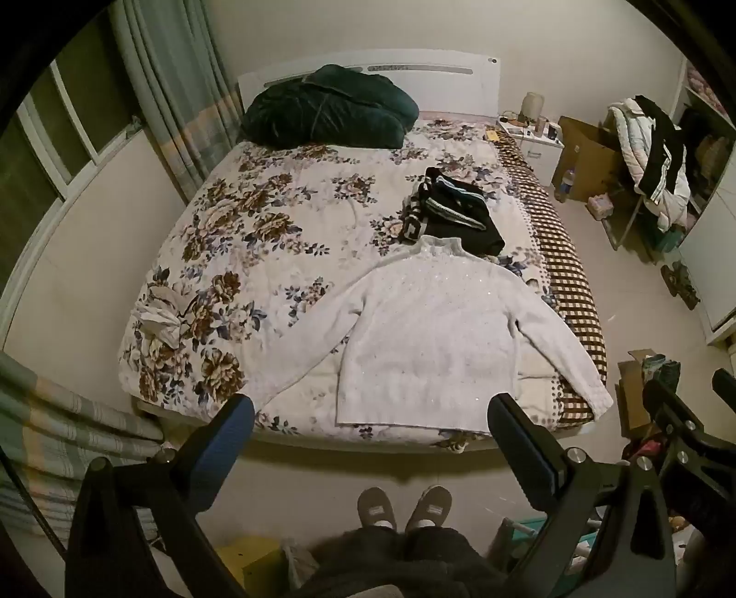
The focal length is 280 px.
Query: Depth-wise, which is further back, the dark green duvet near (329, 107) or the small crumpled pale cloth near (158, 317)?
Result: The dark green duvet.
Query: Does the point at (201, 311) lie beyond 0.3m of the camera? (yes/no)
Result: Yes.
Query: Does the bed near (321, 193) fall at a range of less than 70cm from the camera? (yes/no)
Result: No.
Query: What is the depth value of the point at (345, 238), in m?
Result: 0.863m.
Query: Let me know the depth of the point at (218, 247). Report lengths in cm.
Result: 89.2cm.
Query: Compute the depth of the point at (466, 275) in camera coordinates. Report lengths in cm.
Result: 74.4cm.
